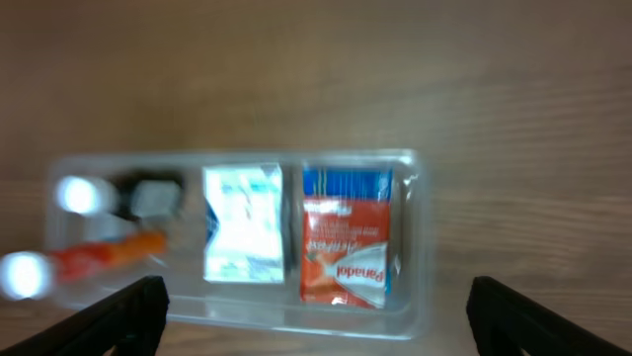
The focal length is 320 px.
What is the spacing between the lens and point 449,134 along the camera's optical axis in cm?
31.1

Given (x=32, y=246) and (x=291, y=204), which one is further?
(x=32, y=246)

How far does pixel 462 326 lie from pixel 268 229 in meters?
0.207

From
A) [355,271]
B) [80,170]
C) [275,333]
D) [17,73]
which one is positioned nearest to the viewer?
[355,271]

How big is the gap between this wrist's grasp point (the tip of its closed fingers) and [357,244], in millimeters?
168

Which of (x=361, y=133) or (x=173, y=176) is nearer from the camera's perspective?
(x=361, y=133)

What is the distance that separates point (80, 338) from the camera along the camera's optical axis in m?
0.063

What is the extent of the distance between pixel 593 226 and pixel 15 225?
656mm

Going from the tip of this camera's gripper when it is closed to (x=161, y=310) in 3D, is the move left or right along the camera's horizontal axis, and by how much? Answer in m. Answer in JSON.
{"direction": "left", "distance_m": 0.044}

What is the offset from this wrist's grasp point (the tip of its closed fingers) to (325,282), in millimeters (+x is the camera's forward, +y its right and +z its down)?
(168, 10, 52)

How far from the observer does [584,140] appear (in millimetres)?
287

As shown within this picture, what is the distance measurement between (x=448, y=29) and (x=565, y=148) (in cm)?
15.6

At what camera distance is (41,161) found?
0.411 meters

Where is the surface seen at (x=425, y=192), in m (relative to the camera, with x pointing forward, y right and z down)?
(0.314, 0.110, 0.015)

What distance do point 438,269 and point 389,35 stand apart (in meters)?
0.239

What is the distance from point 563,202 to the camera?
289 mm

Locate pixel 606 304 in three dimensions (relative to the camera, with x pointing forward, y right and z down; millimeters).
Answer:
(280, 259, 112)

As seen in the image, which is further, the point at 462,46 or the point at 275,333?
the point at 275,333

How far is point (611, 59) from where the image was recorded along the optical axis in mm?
285

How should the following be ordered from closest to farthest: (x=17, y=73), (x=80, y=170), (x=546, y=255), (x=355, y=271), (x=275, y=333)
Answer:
(x=355, y=271), (x=546, y=255), (x=275, y=333), (x=80, y=170), (x=17, y=73)

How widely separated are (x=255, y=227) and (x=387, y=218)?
0.125 metres

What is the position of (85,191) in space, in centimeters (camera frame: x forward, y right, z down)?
(25.7, -18.4, 1.2)

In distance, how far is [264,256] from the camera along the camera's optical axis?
0.299m

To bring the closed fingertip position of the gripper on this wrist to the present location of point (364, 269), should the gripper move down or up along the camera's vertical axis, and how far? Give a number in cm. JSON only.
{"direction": "down", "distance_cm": 4.0}

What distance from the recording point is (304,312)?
13.20 inches

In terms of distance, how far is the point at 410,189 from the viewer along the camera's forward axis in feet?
1.041

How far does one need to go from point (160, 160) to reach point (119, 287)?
160 mm
